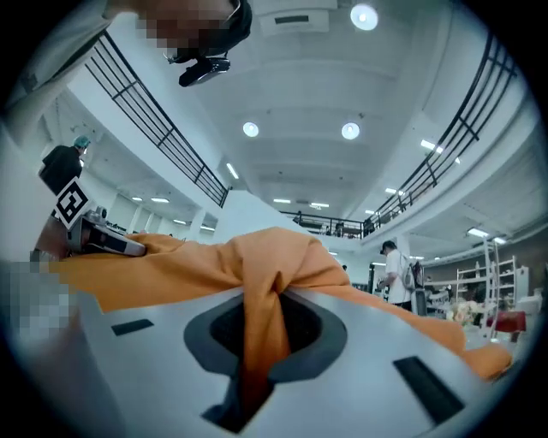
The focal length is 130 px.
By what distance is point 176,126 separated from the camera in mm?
2722

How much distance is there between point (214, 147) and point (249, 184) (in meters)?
3.245

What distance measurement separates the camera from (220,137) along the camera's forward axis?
4741 mm

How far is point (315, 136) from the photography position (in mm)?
4511

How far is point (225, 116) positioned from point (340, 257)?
811.0 cm

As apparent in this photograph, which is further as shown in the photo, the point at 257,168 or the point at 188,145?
the point at 257,168

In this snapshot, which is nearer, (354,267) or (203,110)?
(203,110)

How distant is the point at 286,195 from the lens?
8771 millimetres

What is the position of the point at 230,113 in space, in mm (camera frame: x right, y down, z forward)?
(-1583, -4244, 4094)

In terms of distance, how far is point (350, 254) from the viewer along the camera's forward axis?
18.834 feet

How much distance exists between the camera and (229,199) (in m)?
4.940

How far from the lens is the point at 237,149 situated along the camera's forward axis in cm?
567.5

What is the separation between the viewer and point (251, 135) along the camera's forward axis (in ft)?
13.109

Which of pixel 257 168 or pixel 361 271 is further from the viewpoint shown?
pixel 257 168

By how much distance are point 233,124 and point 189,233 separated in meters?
4.640

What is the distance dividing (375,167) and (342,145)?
1.642 m

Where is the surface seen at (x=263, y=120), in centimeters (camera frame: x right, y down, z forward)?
(-30.4, -394.2, 428.8)
